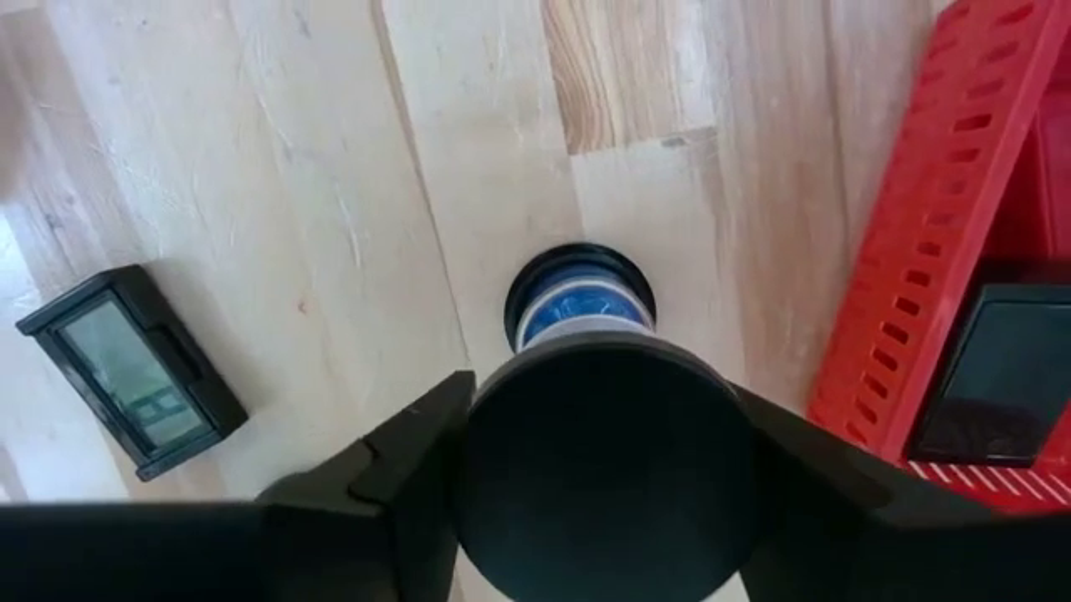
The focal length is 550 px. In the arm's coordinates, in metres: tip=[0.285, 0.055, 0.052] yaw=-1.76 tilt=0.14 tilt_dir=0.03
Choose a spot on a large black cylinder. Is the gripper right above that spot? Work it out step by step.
Large black cylinder: at (603, 460)
Going straight down, the gripper lands at: (589, 398)
Gap right in the picture ≈ 0.000 m
Gap up in the picture ≈ 0.005 m (as if seen from straight overhead; perspective puts the point's pixel below the landing spot)
Picture right, in the arm's axes = (cos(yaw), sin(yaw)) = (cos(-1.76), sin(-1.76)) = (-0.188, -0.982)
Picture up, in the arm's axes = (-sin(yaw), cos(yaw)) = (0.982, -0.188)
Move = gap right × picture right + gap up × picture up = 0.000 × (-0.188, -0.982) + 0.005 × (0.982, -0.188) = (0.005, -0.001) m
New position = tip + move = (0.285, 0.055) + (0.005, -0.001) = (0.290, 0.054) m
Length of the move = √(0.005² + (-0.001)²) = 0.005 m
Lined up (within 0.02 m)? 0.005 < 0.02, so yes
